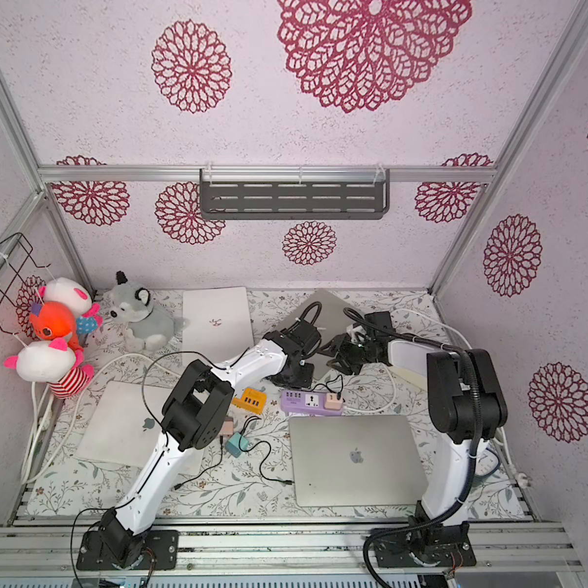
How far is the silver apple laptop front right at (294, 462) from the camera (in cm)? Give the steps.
Actual size ~ 21.6 cm
Edge pixels: (288, 417), (299, 507)
Size in the image = sqrt((299 - 288)**2 + (507 - 417)**2) = 91 px
Focal length ~ 360 px
Depth = focal length * actual size / size in the image = 360 * 21.6 / 91 = 85.5 cm
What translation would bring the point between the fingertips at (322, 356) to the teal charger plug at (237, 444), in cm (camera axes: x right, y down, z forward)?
-23.6, 19.4, -16.6
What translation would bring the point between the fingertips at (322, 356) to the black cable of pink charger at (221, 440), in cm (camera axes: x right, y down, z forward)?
-27.6, 19.5, -13.1
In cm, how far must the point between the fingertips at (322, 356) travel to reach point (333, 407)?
16.1
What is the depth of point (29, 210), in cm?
90.6
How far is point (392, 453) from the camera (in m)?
0.87
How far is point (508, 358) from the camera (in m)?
0.95
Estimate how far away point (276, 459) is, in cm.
87.8
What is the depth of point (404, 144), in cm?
91.0
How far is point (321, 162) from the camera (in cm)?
94.3
